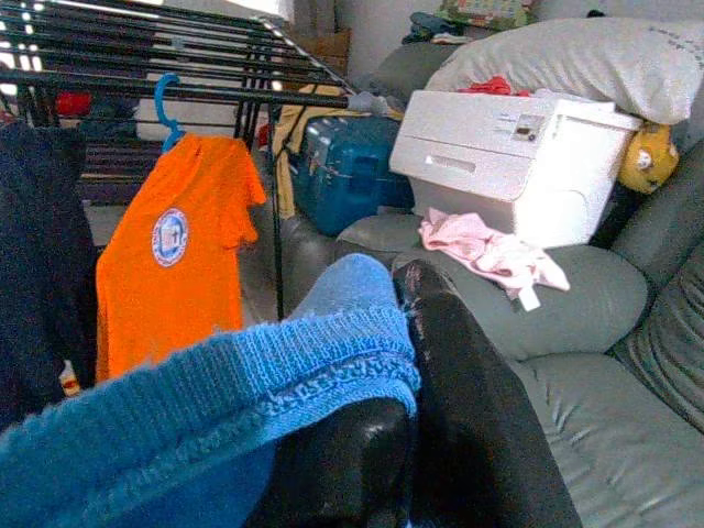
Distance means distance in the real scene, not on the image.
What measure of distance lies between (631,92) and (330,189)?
654mm

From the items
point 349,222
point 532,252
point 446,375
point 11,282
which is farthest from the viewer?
point 349,222

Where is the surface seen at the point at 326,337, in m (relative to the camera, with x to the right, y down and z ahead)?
(-0.003, 0.011, 0.061)

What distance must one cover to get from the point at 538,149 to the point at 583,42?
354mm

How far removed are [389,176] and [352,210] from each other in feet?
0.399

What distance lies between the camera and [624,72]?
886 mm

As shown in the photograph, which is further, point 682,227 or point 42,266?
point 682,227

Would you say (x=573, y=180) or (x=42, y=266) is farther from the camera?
(x=573, y=180)

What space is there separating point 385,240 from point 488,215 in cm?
20.6

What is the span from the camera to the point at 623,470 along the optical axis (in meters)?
0.652

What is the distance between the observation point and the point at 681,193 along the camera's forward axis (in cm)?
92.7

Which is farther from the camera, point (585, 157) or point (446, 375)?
point (585, 157)

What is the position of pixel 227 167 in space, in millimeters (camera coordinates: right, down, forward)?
(-197, -145, 704)

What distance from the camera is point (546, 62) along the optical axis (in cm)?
96.2

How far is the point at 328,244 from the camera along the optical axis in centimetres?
108.1

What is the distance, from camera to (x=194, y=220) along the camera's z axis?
64.8cm

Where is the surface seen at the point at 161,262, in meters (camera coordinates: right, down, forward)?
(-0.256, 0.004, 0.597)

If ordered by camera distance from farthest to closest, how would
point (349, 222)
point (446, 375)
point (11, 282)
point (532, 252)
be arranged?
point (349, 222), point (532, 252), point (11, 282), point (446, 375)

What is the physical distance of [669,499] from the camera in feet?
2.038

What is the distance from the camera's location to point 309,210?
3.742 feet

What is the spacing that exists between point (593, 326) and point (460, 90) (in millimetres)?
570

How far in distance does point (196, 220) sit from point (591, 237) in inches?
35.31

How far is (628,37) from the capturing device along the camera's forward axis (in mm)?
899
